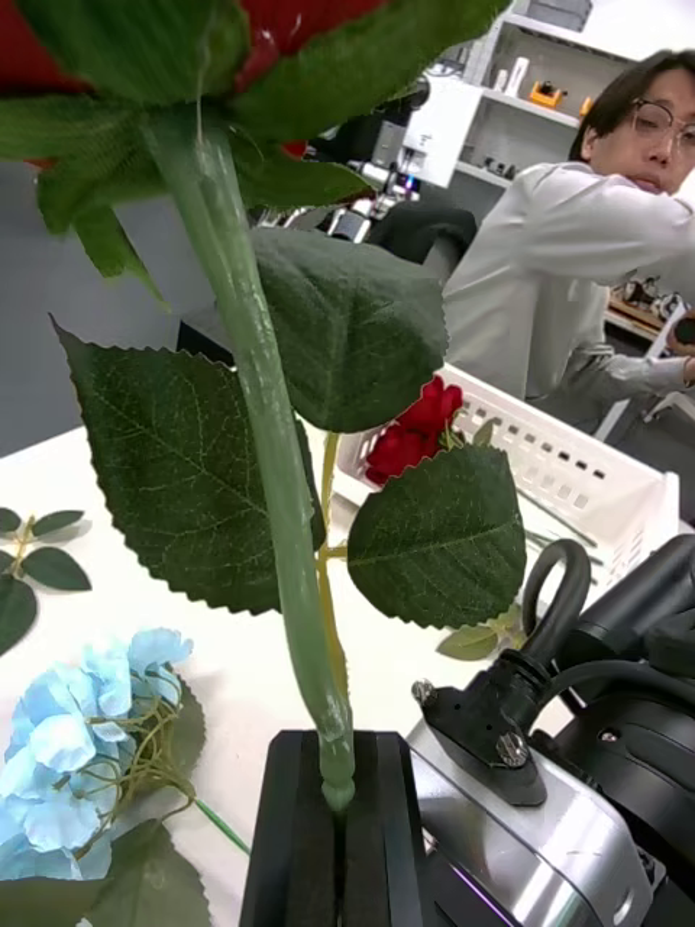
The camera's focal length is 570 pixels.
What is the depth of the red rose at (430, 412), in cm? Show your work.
True span: about 6.8 cm
Edges: (416, 430), (453, 385)
Span in the image = sqrt((453 - 416)^2 + (430 - 385)^2) = 58 px
Depth = focal length * true span / span in the image = 570 * 6.8 / 58 = 66.8 cm
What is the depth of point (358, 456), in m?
0.688
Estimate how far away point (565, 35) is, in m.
4.600
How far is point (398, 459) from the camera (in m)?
0.666
